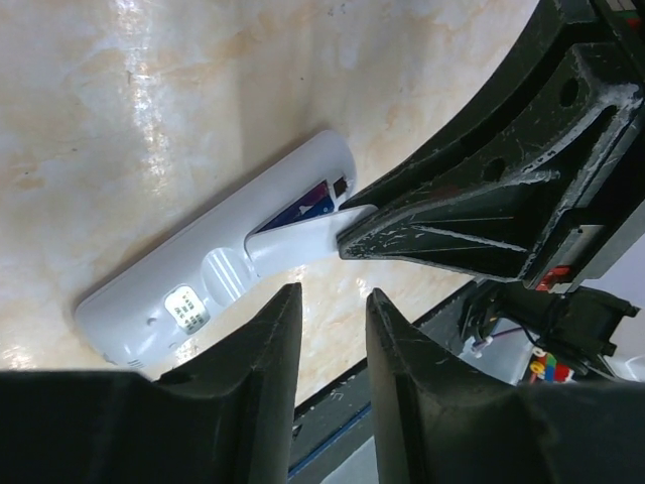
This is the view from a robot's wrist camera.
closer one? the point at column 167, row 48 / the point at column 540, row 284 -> That's the point at column 167, row 48.
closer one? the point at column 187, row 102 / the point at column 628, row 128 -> That's the point at column 628, row 128.
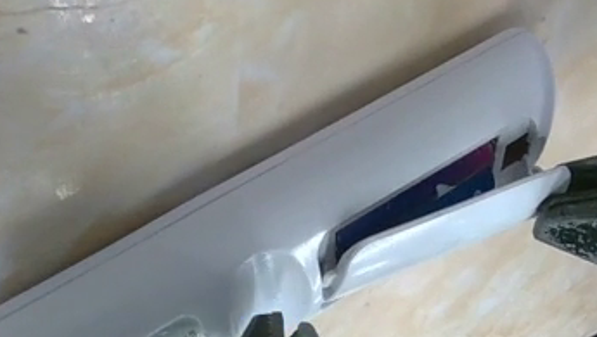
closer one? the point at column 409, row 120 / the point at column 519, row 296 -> That's the point at column 409, row 120.
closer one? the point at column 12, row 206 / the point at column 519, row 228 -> That's the point at column 12, row 206.
